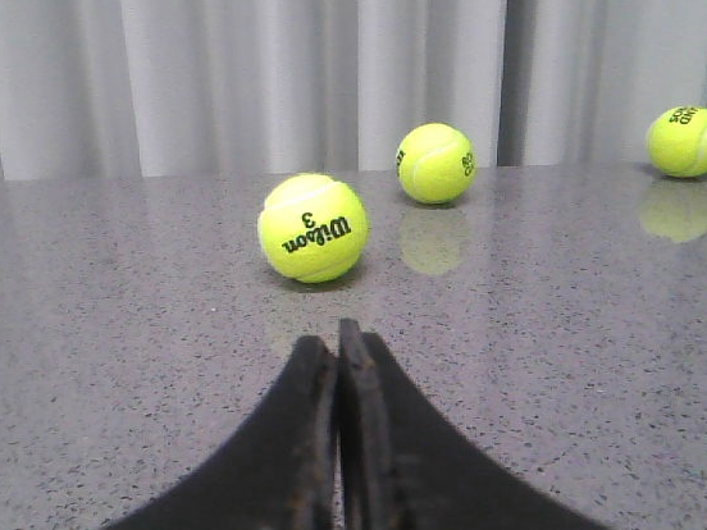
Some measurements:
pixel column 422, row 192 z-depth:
52.7cm
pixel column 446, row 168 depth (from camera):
51.2cm
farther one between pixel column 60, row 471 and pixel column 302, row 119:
pixel column 302, row 119
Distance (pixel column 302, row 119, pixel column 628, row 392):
45.3cm
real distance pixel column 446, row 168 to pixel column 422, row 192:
3.0cm
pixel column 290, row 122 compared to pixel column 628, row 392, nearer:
pixel column 628, row 392
